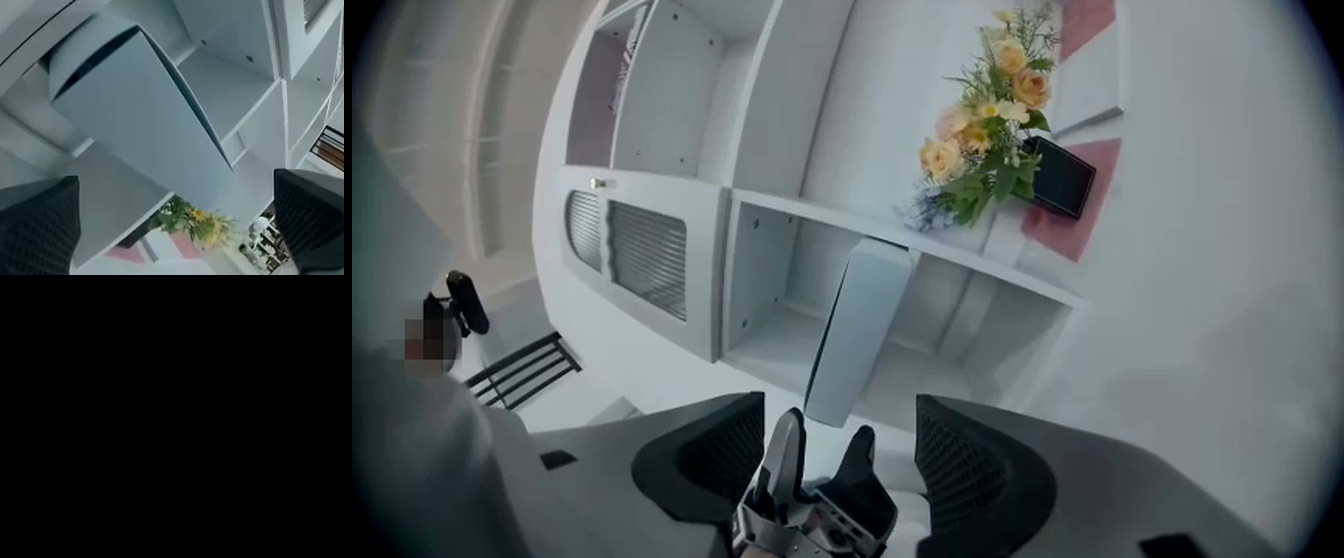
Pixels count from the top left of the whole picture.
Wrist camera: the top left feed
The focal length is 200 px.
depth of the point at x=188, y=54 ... 465 mm
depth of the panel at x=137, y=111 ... 115 mm
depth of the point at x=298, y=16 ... 235 mm
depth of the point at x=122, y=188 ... 370 mm
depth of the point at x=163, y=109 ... 125 mm
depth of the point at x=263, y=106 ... 481 mm
